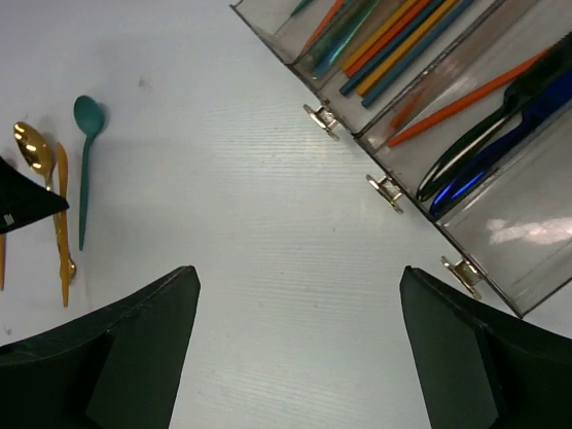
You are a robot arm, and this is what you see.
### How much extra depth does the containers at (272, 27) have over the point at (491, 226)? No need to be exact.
about 0.08 metres

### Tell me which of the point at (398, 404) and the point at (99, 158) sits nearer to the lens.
the point at (398, 404)

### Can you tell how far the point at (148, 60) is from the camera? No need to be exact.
about 0.45 metres

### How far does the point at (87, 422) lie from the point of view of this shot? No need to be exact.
about 0.08 metres

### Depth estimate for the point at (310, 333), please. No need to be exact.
about 0.35 metres

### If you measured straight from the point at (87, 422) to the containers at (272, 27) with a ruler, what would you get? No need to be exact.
about 0.38 metres

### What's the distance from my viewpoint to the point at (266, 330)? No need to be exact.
about 0.37 metres

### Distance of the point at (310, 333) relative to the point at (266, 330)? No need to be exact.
about 0.04 metres

